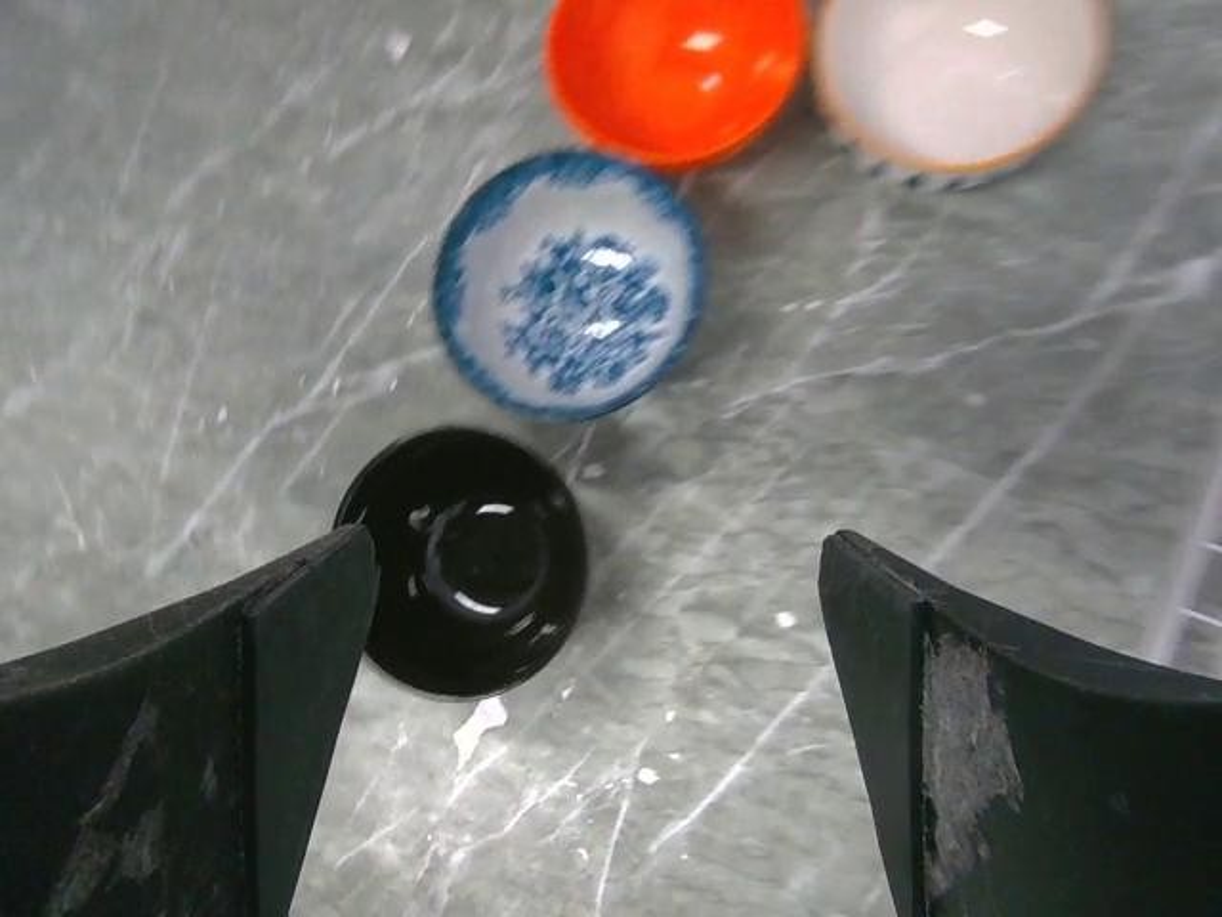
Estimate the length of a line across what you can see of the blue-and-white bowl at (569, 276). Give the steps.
Actual size ≈ 11.5 cm
Opposite edges: (524, 411), (613, 159)
Size in pixels = √((613 − 524)² + (411 − 159)²) = 267 px
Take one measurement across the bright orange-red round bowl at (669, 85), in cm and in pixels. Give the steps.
Actual size ≈ 10.6 cm
Opposite edges: (550, 85), (795, 85)
Size in pixels = 795 − 550 = 245 px
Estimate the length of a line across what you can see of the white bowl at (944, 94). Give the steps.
Actual size ≈ 10.6 cm
Opposite edges: (818, 95), (1091, 95)
Size in pixels = 1091 − 818 = 273 px
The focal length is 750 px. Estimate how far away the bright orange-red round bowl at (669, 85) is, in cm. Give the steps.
Distance from the camera = focal length × actual size ÷ size in pixels = 750 × 10.6 ÷ 245 = 32.4 cm
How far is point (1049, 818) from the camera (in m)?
0.073
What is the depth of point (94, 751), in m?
0.067
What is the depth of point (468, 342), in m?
0.333
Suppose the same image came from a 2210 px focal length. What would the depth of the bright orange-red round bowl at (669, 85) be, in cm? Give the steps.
Distance from the camera = focal length × actual size ÷ size in pixels = 2210 × 10.6 ÷ 245 = 95.6 cm
